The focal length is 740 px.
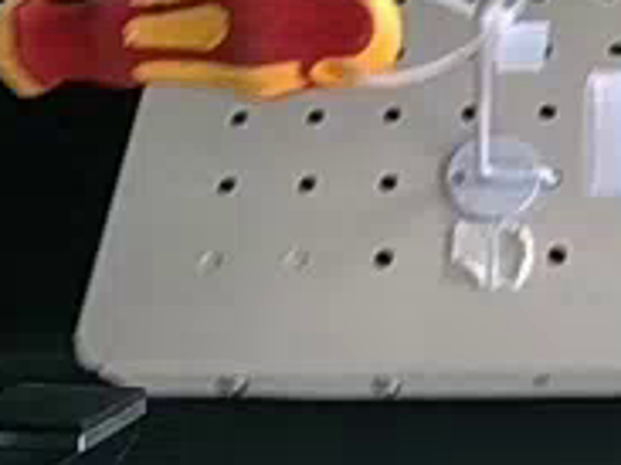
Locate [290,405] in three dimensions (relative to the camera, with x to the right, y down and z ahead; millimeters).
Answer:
(-5, 61, 276)

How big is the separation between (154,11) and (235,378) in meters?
0.121

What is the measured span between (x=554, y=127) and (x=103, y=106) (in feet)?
0.617

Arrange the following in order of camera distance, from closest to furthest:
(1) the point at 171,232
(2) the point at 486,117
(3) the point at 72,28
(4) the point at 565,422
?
1. (3) the point at 72,28
2. (2) the point at 486,117
3. (4) the point at 565,422
4. (1) the point at 171,232

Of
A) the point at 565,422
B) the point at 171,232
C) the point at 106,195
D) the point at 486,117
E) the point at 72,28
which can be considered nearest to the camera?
the point at 72,28

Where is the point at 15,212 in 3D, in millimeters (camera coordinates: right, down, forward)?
(-110, -9, 314)

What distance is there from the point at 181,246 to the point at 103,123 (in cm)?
8.5

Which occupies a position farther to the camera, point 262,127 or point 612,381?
point 262,127

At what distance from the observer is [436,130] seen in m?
0.268

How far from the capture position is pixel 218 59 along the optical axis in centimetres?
18.5

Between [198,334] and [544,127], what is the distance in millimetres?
139

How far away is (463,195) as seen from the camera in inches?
9.89

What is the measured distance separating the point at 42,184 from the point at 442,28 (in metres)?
0.169

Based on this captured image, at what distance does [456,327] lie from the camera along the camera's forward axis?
237 millimetres

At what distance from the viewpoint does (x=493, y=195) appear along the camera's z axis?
248 millimetres

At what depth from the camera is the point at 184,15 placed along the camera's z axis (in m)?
0.186

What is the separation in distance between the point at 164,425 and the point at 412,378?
0.312 ft

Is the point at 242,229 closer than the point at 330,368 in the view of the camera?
No

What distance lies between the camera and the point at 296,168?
0.274m

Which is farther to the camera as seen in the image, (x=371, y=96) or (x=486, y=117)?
(x=371, y=96)

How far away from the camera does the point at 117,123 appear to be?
1.064 ft

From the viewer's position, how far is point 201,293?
0.261 metres

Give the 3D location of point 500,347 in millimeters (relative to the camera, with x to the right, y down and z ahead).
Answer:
(60, 37, 231)
